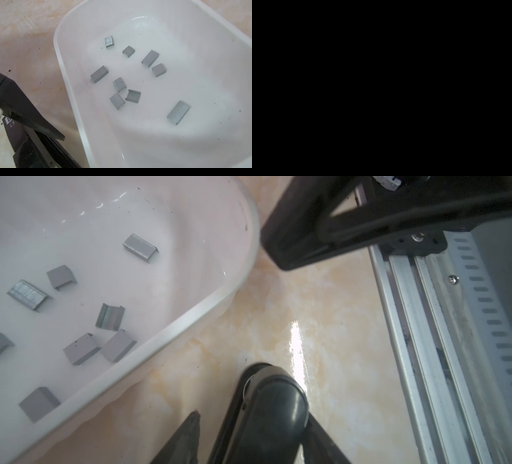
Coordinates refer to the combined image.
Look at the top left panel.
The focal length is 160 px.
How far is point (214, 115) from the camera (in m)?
0.173
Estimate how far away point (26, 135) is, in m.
0.177
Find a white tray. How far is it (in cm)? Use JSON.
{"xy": [177, 22], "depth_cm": 20.7}
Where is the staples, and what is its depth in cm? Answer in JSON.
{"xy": [119, 84], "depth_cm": 22.2}
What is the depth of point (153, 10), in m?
0.241
